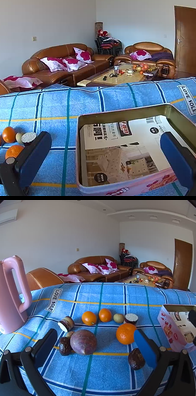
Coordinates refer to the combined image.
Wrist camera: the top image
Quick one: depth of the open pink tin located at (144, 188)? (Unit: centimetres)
12.8 centimetres
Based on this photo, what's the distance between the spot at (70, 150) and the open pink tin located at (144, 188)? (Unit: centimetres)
14.5 centimetres
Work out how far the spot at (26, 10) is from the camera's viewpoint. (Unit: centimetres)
188.7 centimetres
